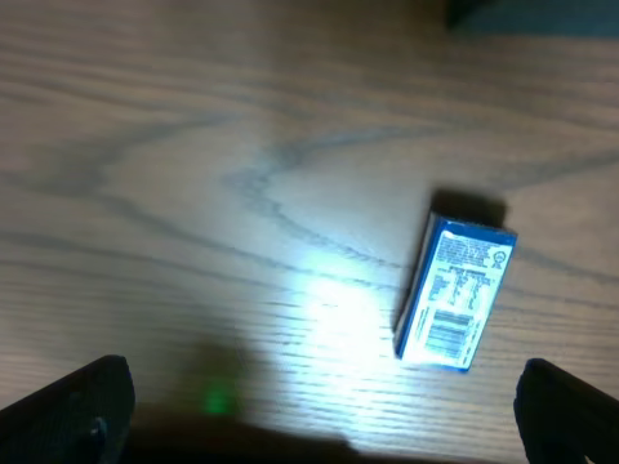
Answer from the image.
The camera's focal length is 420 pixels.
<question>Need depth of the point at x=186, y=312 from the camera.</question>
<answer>Close to 0.238 meters.</answer>
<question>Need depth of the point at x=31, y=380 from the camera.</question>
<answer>Close to 0.260 meters.</answer>
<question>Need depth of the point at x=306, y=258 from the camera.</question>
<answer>Close to 0.223 meters.</answer>
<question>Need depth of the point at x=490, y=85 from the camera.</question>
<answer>Close to 0.192 meters.</answer>
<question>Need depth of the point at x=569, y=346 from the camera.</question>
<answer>Close to 0.227 meters.</answer>
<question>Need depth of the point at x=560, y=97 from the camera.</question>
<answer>Close to 0.190 meters.</answer>
